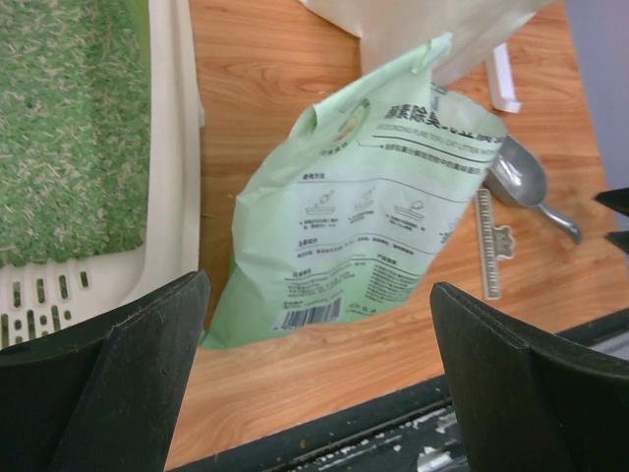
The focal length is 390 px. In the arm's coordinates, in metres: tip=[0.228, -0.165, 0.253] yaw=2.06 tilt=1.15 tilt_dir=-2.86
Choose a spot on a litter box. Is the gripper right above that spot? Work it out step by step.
Litter box: at (49, 297)
Spot straight below the gripper: (226, 307)
Gap right in the image ≈ -0.117 m
Gap up in the image ≈ -0.001 m
Image right, in the arm's axes = (cos(yaw), sin(yaw)) = (cos(2.06), sin(2.06)) = (-0.470, 0.883)
Image up, in the arm's axes = (-sin(yaw), cos(yaw)) = (-0.883, -0.470)
Move = gap right * image right + gap up * image up = -0.117 * (-0.470, 0.883) + (-0.001) * (-0.883, -0.470) = (0.056, -0.103) m
Goal = tip + move = (0.228, -0.165) + (0.056, -0.103) = (0.284, -0.268) m
Distance to move = sqrt(0.056^2 + (-0.103)^2) = 0.117 m
Lined up (within 0.02 m)? 0.117 >= 0.02, so no
